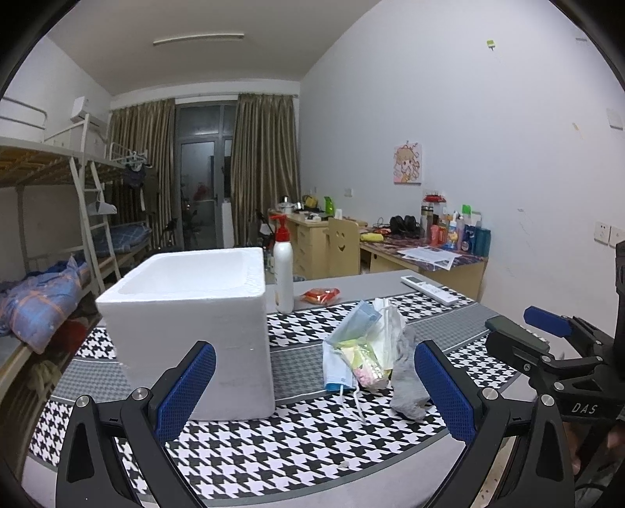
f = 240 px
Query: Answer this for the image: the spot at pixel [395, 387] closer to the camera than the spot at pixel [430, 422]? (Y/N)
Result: N
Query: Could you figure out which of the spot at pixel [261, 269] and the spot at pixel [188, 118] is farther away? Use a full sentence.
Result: Out of the spot at pixel [261, 269] and the spot at pixel [188, 118], the one further from the camera is the spot at pixel [188, 118].
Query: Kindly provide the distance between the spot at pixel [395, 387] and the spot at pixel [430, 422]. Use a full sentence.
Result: The distance from the spot at pixel [395, 387] to the spot at pixel [430, 422] is 2.8 inches.
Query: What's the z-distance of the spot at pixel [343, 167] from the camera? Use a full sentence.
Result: In this image, the depth of the spot at pixel [343, 167] is roughly 96.8 inches.
